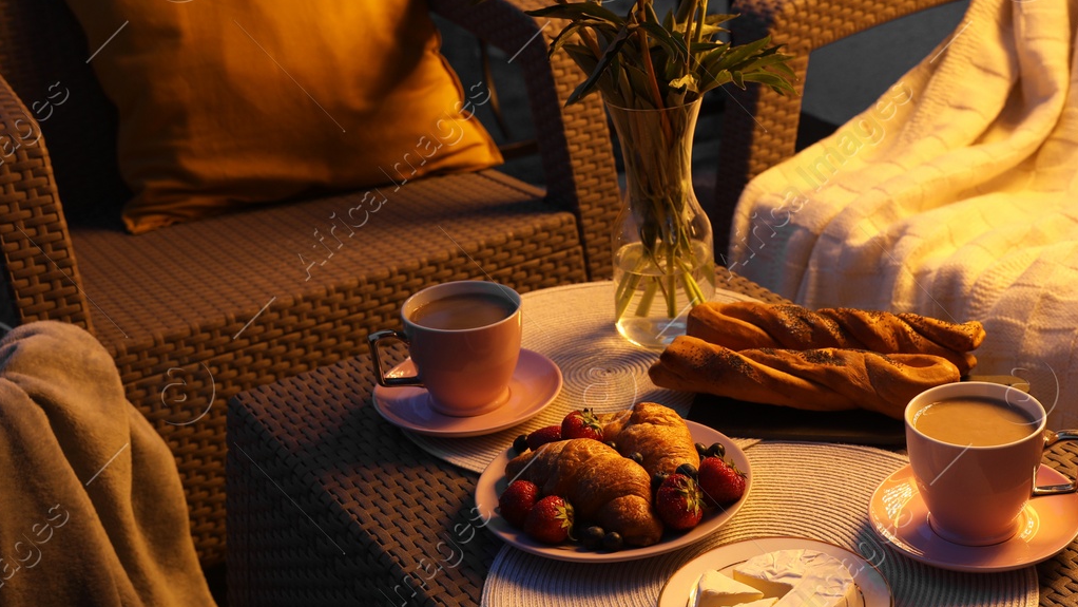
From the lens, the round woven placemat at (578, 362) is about 1607 millimeters away.
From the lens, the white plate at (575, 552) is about 1330 millimeters away.
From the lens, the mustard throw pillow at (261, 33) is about 2113 millimeters away.
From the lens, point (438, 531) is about 1381 millimeters away.
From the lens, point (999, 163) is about 2132 millimeters away.
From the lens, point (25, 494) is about 1597 millimeters away.
